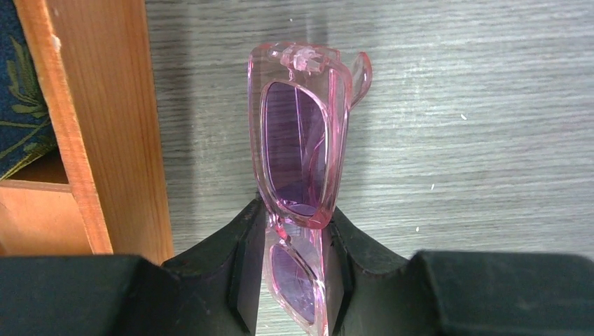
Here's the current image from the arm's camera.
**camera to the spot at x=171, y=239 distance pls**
approx. 156mm

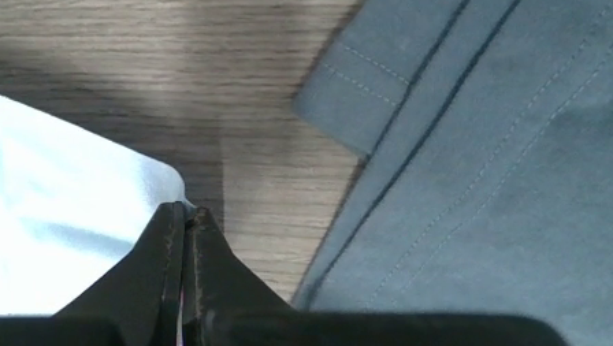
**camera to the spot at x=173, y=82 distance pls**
approx. 156mm

